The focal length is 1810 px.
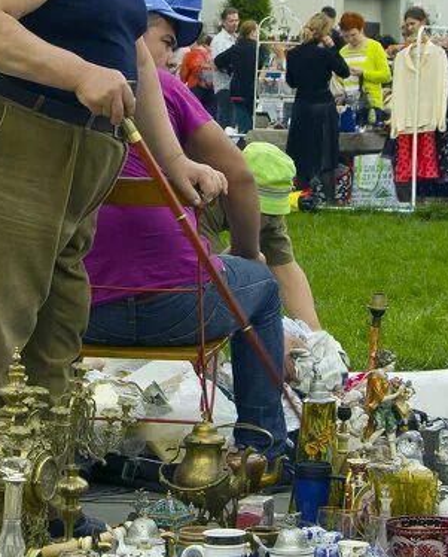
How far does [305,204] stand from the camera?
46.0 feet

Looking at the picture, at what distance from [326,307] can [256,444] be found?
3059mm

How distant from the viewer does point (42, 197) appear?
425 centimetres

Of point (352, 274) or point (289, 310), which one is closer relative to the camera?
point (289, 310)

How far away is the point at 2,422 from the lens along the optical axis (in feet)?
13.1

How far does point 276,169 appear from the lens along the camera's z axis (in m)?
6.22

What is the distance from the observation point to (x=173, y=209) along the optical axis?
4484 millimetres

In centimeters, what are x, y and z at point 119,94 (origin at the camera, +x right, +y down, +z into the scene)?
(-23, -41, 409)

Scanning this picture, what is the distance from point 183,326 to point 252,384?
28 centimetres

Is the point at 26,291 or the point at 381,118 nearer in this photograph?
the point at 26,291

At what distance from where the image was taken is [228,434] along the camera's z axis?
5.53m

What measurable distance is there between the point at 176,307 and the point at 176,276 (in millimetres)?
95

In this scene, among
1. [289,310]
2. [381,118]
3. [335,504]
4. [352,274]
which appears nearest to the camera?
[335,504]

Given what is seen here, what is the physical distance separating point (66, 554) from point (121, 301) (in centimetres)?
150

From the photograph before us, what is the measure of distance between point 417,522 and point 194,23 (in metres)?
1.72

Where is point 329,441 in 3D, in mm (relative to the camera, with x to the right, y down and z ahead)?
(300, 463, 5151)

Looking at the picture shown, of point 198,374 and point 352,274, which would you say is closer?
point 198,374

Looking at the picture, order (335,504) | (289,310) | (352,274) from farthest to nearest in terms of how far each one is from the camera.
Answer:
(352,274)
(289,310)
(335,504)

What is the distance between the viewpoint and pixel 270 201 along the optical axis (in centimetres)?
621

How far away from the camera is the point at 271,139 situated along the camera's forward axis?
46.9 feet

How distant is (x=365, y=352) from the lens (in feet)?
24.0

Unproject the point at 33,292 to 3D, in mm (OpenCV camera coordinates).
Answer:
(-451, 33, 4282)

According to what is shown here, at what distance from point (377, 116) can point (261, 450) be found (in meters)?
10.3
